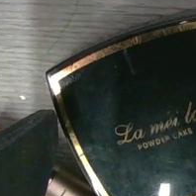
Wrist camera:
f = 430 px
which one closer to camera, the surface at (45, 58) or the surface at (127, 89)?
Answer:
surface at (127, 89)
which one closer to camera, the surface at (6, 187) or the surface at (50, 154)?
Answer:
surface at (6, 187)
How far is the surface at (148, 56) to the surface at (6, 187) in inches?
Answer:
2.2
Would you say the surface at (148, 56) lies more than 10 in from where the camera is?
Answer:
no
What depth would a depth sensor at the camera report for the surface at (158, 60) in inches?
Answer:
5.4
